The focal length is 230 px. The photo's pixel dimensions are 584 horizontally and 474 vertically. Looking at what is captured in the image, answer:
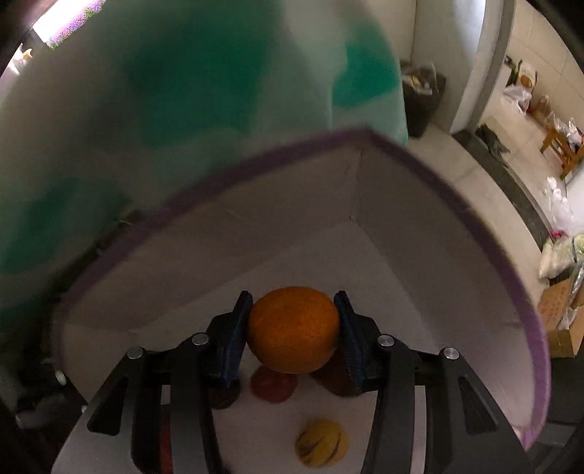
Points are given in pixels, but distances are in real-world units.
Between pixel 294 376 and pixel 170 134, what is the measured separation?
0.187m

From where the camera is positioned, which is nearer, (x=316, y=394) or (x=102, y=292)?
(x=102, y=292)

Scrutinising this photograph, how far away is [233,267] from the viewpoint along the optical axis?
20.6 cm

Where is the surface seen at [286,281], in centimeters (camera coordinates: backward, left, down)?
(-21.0, 0.6, 3.7)

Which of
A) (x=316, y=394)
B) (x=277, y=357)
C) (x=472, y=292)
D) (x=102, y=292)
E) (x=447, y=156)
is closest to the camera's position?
(x=277, y=357)

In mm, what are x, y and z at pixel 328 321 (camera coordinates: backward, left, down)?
(-90, -15, 34)

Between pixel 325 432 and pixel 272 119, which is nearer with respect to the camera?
pixel 272 119

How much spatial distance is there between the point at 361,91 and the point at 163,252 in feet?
0.565

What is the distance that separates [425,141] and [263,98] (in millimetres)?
1032

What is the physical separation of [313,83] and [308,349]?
11.5 cm

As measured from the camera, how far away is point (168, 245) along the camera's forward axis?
5.66 inches

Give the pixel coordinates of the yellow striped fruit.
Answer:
[321, 443]

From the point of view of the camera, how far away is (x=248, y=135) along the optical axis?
10.6 centimetres

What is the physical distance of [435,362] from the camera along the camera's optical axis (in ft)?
0.203

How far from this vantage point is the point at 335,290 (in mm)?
199

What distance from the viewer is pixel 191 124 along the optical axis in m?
0.087

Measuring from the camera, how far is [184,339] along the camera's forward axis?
0.199 meters

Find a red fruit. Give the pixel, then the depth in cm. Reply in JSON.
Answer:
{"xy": [273, 388], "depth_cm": 15.3}

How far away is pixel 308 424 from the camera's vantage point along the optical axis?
0.153 meters

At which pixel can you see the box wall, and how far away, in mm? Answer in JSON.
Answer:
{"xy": [474, 233], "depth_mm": 95}
